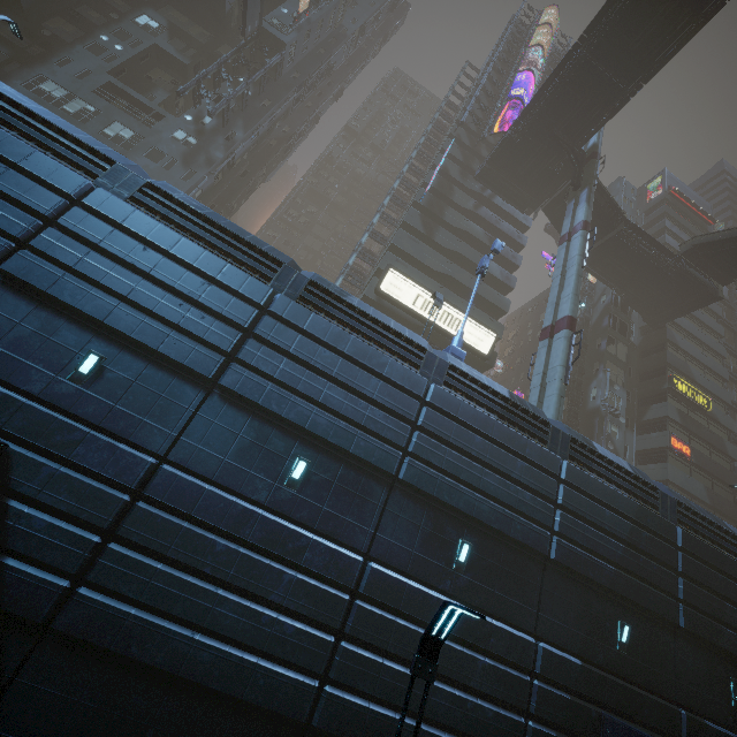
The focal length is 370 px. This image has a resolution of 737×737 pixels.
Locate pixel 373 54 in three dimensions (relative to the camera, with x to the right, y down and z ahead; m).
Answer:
(0.81, -48.94, 57.47)

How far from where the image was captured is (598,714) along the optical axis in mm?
10945

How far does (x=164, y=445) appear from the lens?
9414 millimetres

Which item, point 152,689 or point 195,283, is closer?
point 152,689

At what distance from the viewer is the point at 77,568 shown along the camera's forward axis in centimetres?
786

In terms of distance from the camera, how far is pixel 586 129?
97.6 ft

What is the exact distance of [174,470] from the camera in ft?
30.0

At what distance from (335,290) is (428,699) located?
40.5ft

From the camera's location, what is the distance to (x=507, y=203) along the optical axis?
3816 cm

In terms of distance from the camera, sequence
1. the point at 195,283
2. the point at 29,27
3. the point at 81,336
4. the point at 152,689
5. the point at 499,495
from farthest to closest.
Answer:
the point at 29,27 > the point at 499,495 > the point at 195,283 > the point at 81,336 > the point at 152,689

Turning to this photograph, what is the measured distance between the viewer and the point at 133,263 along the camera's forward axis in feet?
34.4

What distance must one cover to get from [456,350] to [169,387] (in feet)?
34.9

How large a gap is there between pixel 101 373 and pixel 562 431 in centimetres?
1583

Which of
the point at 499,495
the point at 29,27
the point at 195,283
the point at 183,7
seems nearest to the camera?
the point at 195,283

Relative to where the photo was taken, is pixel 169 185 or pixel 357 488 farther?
pixel 169 185

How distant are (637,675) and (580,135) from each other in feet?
116

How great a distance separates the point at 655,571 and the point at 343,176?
237 ft

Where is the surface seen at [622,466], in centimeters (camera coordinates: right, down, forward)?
(1063, 412, 1542)

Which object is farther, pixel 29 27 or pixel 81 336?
pixel 29 27

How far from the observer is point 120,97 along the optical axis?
29.8m

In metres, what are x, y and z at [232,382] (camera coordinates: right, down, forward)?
(-3.83, 0.40, 10.35)

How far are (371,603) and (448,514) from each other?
345cm

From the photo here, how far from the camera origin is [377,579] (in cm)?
998
